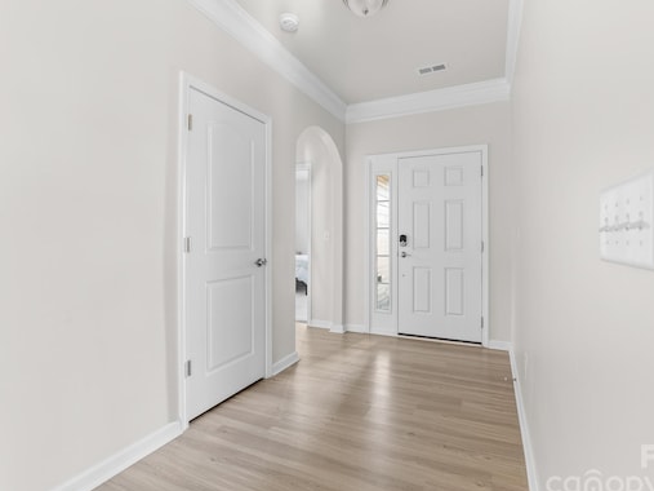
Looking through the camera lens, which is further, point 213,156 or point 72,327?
point 213,156

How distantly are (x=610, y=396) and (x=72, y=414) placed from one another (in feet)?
6.50

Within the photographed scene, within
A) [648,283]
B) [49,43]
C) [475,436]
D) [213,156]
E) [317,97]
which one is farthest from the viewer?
[317,97]

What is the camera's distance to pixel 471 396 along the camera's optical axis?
2.41 m

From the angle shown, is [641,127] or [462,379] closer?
[641,127]

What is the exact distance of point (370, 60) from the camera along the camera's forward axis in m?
3.05

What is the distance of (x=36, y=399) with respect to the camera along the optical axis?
5.11ft

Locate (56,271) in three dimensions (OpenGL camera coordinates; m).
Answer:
(-1.11, -0.11, -1.61)

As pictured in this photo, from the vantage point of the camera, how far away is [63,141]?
5.38 feet

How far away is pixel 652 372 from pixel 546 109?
1116 millimetres

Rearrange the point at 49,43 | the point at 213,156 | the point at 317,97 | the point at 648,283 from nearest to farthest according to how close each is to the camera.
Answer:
the point at 648,283 < the point at 49,43 < the point at 213,156 < the point at 317,97

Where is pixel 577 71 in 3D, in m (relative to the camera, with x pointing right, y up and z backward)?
(0.61, 0.42, -0.82)

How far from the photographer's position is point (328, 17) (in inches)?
99.0

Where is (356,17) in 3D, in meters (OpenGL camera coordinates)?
(0.22, 1.58, -2.48)

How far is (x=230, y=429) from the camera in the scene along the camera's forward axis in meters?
2.14

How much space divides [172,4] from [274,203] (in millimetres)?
1399

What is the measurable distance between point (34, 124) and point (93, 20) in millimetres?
585

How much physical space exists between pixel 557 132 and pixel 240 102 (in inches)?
83.2

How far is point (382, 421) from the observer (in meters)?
2.13

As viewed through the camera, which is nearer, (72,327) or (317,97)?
(72,327)

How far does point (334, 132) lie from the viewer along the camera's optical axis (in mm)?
3931

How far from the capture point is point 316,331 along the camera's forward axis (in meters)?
4.26

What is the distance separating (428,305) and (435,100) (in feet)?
7.05
